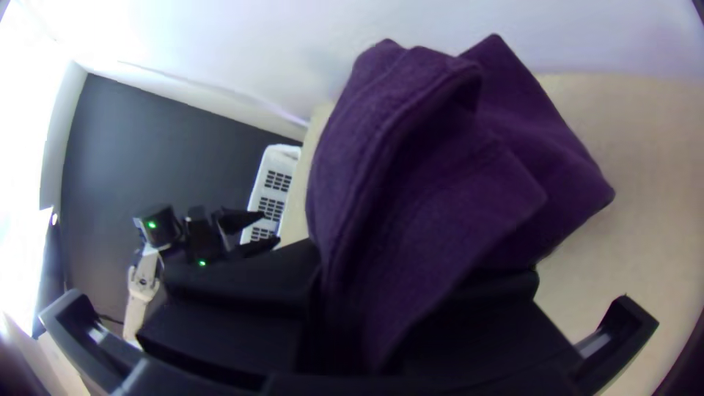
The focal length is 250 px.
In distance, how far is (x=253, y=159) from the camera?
5.177 ft

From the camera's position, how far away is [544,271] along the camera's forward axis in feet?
0.63

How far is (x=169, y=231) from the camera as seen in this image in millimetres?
299

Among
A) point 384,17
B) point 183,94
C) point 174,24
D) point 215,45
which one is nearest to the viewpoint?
point 384,17

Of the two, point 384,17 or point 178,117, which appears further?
point 178,117

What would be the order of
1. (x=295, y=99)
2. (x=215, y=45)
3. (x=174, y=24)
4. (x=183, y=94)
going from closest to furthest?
(x=174, y=24) < (x=215, y=45) < (x=295, y=99) < (x=183, y=94)

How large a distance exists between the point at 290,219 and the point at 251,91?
527 millimetres

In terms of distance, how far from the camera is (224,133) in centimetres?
145.1

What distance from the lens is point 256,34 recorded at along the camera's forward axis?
0.49 meters

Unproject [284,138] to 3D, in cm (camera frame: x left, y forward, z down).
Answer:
(45.9, 166.3, -20.4)

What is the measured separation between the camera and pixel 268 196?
1.09m

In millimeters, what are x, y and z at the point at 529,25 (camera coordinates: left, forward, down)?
(-253, 250, -205)

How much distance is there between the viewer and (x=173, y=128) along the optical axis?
1246mm

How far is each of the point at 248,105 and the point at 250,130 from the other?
502 mm

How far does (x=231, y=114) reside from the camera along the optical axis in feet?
4.36

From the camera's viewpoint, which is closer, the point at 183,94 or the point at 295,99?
the point at 295,99

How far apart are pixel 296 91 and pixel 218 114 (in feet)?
2.94

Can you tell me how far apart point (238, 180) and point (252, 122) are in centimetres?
39.5

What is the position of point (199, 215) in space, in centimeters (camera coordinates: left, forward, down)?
(23.3, 33.0, 7.3)

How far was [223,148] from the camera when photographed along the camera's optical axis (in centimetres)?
145.4

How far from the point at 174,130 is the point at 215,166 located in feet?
1.17

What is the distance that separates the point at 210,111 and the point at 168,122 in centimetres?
29.4

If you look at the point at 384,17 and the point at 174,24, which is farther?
the point at 174,24
